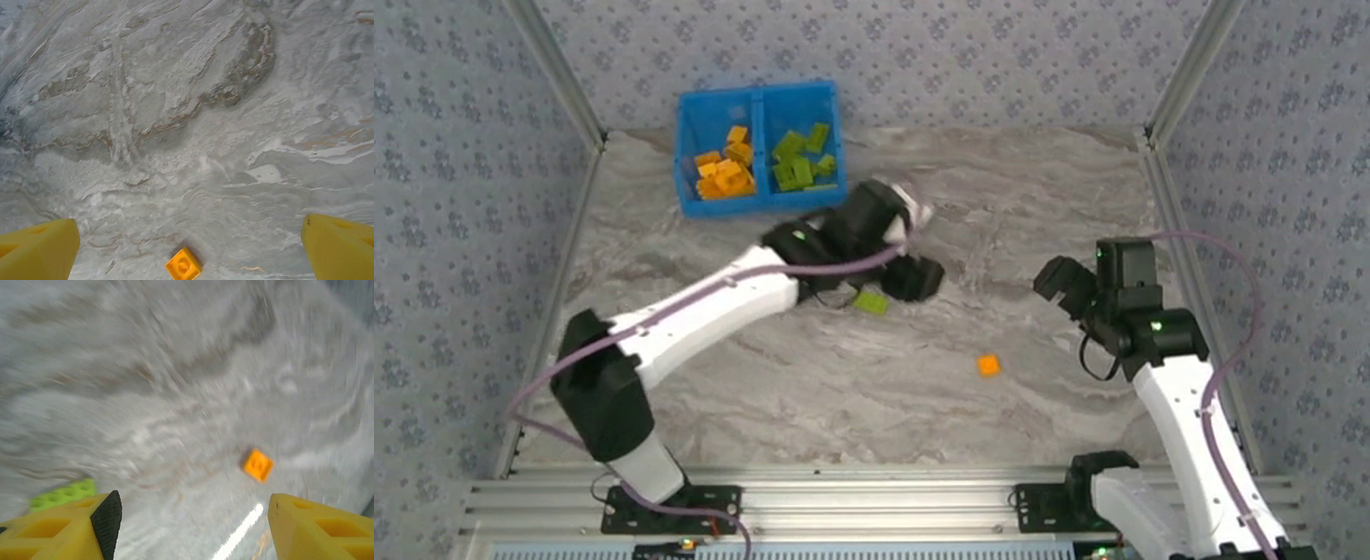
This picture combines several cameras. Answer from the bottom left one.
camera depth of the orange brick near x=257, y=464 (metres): 0.302
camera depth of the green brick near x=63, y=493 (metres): 0.241
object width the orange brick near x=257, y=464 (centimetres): 3.6
